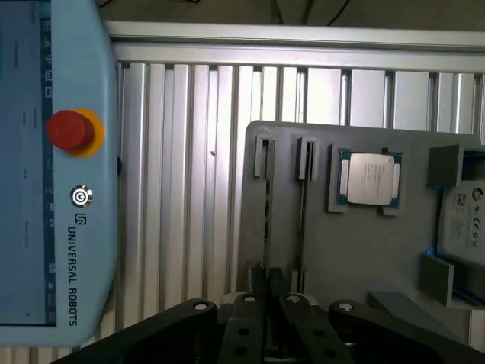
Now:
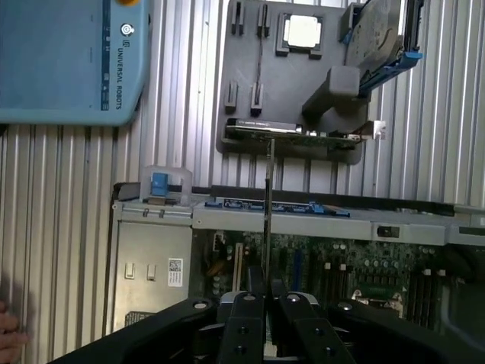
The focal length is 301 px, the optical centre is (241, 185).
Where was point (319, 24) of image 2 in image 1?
[398, 166]
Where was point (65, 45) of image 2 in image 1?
out of view
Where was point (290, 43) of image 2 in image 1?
[350, 200]
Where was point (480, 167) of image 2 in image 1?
out of view
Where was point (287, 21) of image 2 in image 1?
[344, 163]
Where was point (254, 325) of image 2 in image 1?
on the gripper
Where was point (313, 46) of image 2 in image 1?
[387, 202]
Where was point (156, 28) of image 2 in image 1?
[134, 169]
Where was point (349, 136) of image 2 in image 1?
out of view
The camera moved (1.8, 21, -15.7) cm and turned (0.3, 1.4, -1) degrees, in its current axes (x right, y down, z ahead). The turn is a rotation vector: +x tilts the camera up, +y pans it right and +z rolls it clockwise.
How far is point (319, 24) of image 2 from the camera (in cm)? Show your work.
Match in image 1: (398, 166)
Lens distortion: small
Corrected for the turn = (398, 166) rotated by (-0.3, -1.4, 1) degrees = (389, 170)
Disparity in y = 170 - 24 = 146 px
Pixels from centre = 170 - 185 = -15 px
Depth = (focal length * move down - pixels from centre * move ahead) / disparity = (301 * 21 - (-15) * (-15.7)) / 146 = (6321 - 235.5) / 146 = 6085.5 / 146 = 41.7 cm
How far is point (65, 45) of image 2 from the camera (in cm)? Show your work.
Match in image 1: out of view, so can't triangulate
Depth: about 39.3 cm
